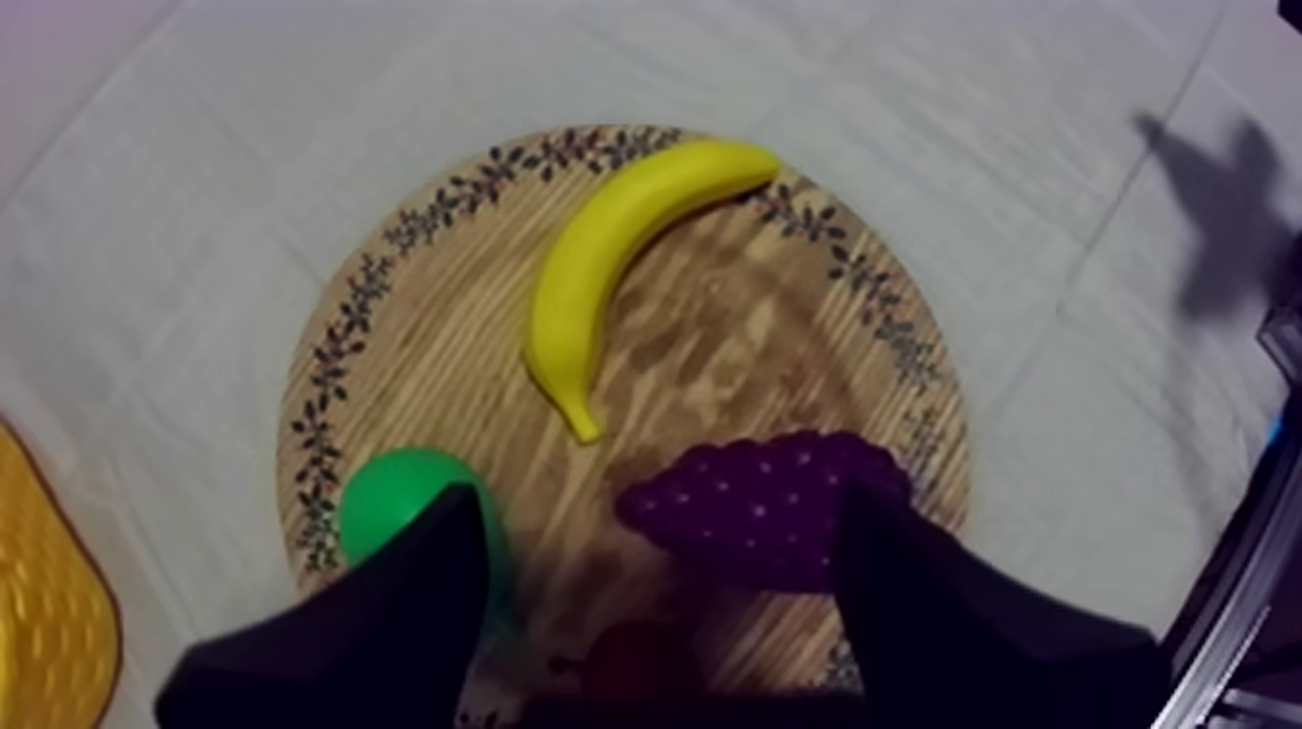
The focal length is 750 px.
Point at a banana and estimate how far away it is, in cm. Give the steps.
Position in the image: (708, 171)
Edges: (542, 390), (711, 141)
Size in pixels = sqrt((711 - 542)**2 + (390 - 141)**2) = 301 px
True size ~ 13.8 cm
Depth = focal length * true size / size in pixels = 750 * 13.8 / 301 = 34.4 cm
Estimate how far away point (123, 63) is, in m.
0.411
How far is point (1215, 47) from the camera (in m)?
0.386
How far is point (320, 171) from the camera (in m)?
0.385
